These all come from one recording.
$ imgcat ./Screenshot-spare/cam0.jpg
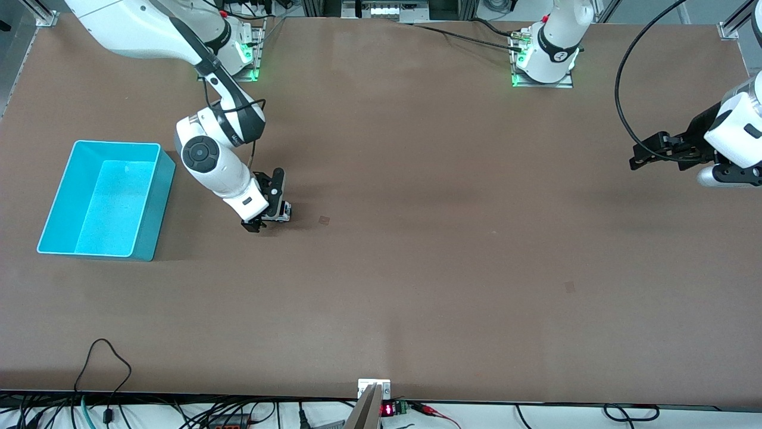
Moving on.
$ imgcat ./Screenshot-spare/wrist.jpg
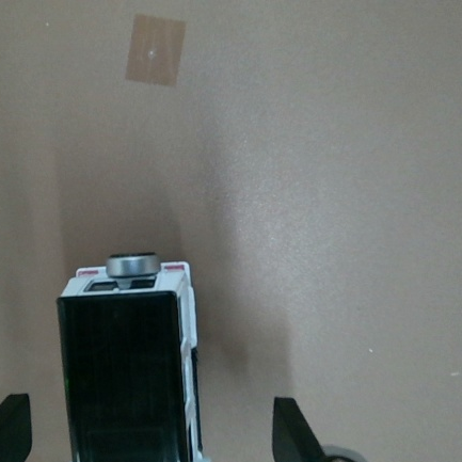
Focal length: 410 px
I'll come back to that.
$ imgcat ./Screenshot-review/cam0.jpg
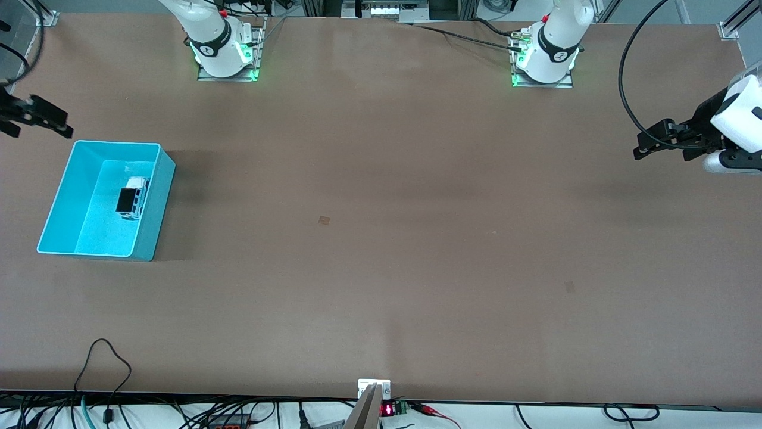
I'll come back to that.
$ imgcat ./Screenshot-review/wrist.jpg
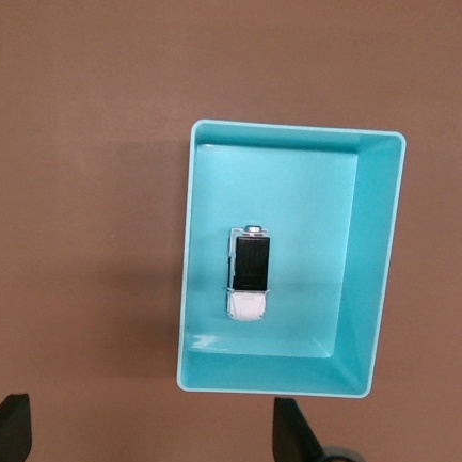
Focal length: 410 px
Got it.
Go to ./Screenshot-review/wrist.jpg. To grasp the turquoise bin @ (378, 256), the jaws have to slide right.
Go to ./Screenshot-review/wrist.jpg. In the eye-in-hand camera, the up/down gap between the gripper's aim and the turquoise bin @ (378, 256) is 23mm up.
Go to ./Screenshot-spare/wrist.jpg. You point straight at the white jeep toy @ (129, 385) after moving 7mm to the left and 19mm up.
